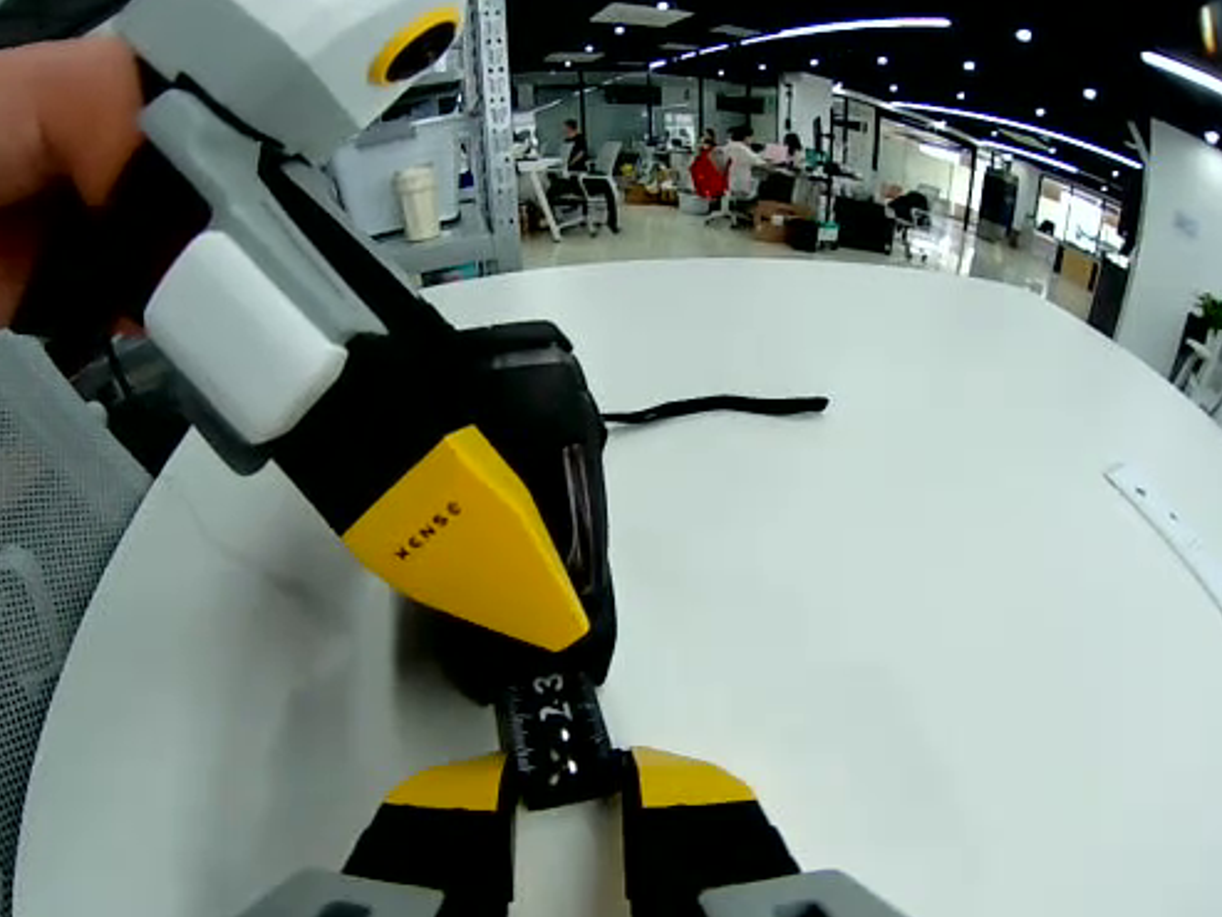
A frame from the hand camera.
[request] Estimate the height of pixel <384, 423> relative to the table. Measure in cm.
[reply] 9
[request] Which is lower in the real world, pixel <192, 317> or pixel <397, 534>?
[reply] pixel <397, 534>
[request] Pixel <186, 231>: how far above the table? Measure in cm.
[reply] 13
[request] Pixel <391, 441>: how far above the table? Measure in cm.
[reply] 9
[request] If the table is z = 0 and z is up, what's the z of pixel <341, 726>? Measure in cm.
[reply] 0
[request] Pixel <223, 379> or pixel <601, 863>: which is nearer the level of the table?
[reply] pixel <601, 863>
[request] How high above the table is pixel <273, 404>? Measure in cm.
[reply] 10
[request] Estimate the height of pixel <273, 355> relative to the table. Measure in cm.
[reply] 11
